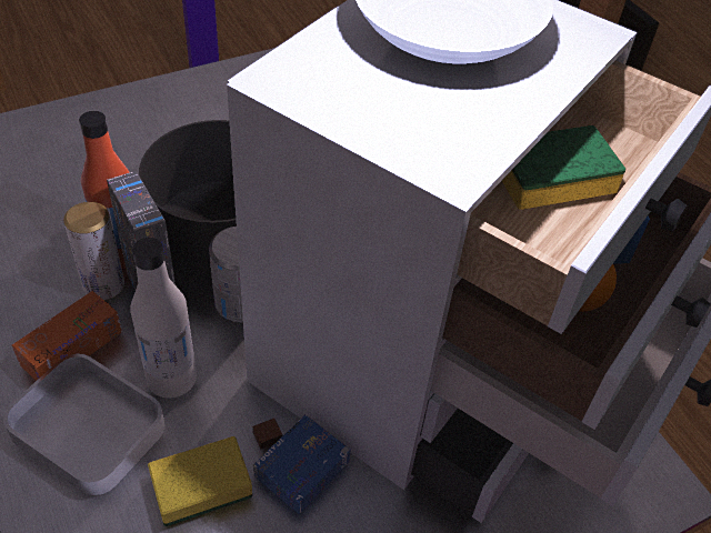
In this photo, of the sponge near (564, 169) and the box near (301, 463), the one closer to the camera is the sponge.
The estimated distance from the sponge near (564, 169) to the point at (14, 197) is 0.823 m.
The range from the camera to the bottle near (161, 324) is 0.891 m.
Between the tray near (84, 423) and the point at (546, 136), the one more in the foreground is the point at (546, 136).
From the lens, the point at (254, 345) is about 0.947 m away.
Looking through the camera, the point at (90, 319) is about 1.011 m away.
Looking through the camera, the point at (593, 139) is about 0.755 m away.
